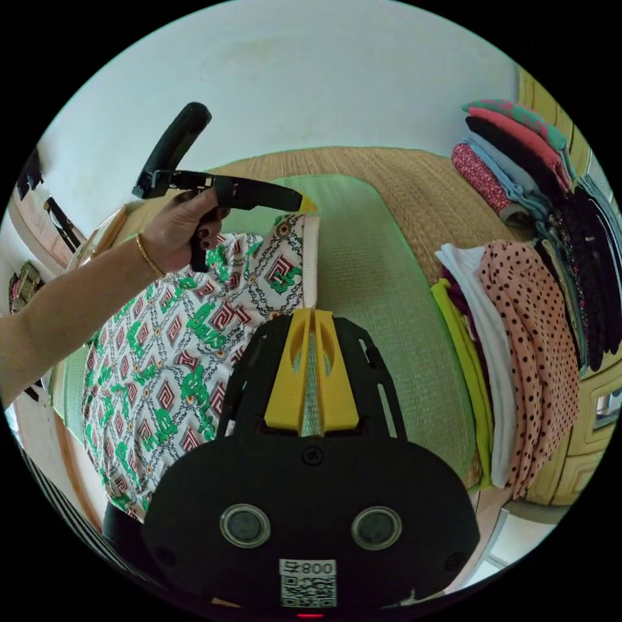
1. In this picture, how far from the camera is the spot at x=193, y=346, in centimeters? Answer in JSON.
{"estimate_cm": 25.5}
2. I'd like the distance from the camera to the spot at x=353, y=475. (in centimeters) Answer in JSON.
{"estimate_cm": 3.9}
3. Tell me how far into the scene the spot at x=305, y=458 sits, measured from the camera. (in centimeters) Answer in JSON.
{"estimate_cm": 4.5}
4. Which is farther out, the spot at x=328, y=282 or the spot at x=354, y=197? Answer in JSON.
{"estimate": "spot at x=354, y=197"}
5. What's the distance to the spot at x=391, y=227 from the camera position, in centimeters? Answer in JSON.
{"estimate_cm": 32.5}
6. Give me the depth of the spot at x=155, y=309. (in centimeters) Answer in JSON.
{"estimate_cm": 29.8}
